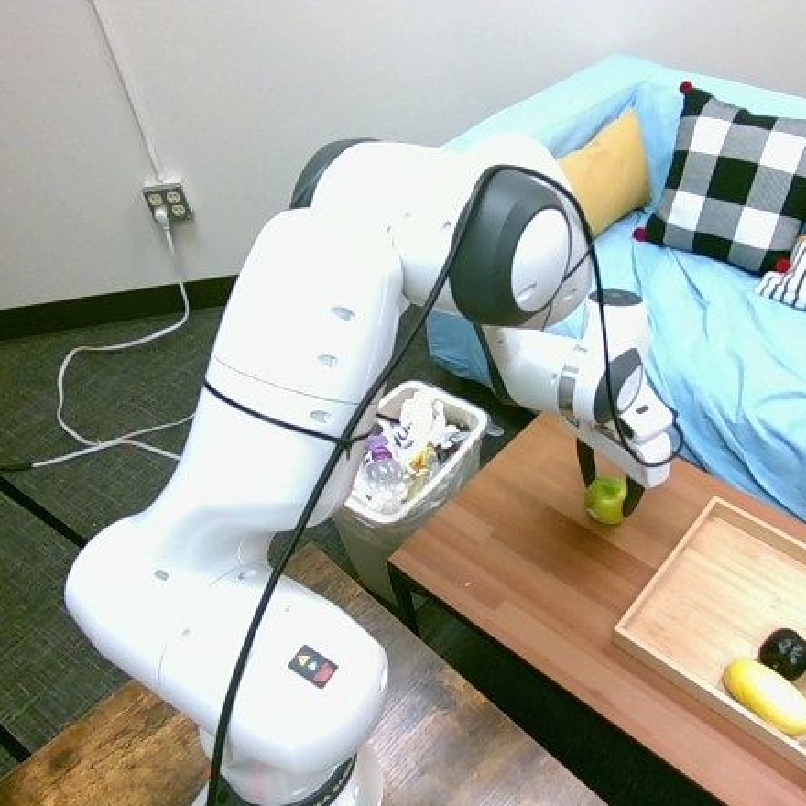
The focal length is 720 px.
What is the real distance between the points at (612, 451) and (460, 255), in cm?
59.7
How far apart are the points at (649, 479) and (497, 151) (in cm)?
52.4
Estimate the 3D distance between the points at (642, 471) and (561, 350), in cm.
22.1
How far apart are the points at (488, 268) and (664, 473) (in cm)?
58.2
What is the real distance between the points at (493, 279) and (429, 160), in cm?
10.2
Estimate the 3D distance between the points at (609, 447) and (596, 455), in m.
0.082
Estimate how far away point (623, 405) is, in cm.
85.7
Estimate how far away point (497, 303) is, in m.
0.473
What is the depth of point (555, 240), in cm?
47.4
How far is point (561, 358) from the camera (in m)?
0.855
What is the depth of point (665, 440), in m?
0.953
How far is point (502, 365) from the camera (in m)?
0.858
